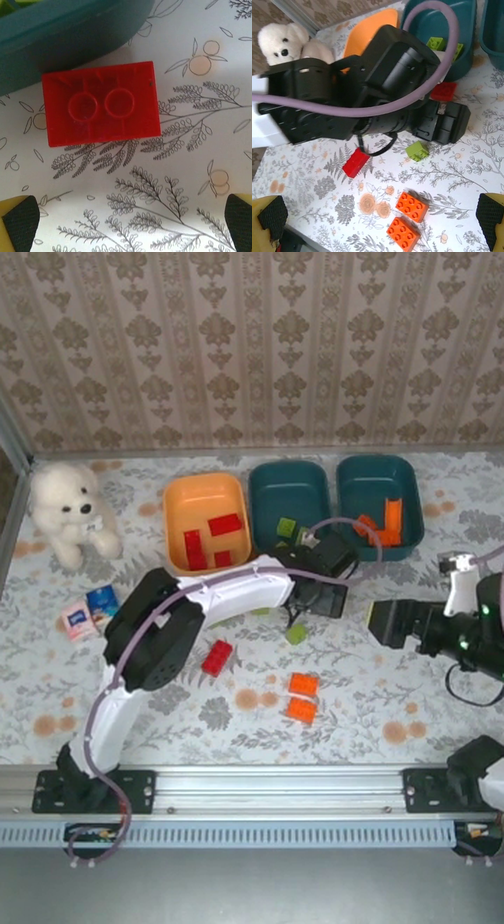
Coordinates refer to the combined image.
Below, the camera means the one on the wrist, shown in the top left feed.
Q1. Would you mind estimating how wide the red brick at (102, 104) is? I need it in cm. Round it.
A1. 3 centimetres wide.

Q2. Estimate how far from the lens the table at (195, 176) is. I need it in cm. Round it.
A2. Roughly 11 centimetres.

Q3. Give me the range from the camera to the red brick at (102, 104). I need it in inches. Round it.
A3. Roughly 4 inches from the viewpoint.

